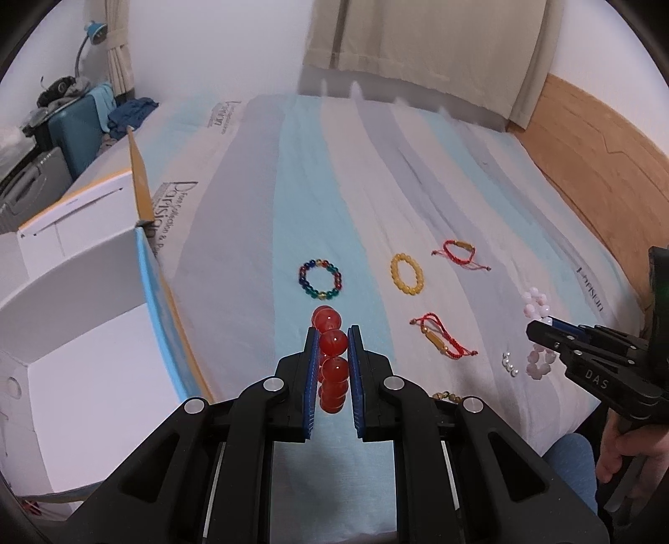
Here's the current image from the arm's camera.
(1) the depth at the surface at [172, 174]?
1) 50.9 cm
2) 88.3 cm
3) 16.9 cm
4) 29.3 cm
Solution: 1
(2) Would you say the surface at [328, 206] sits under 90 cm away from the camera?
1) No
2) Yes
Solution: 2
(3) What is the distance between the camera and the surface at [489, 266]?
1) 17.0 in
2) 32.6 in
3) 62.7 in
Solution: 1
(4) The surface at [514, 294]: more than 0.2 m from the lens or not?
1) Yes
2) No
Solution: 1
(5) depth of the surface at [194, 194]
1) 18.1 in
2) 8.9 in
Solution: 1
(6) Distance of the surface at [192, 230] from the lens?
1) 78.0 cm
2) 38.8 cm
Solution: 2
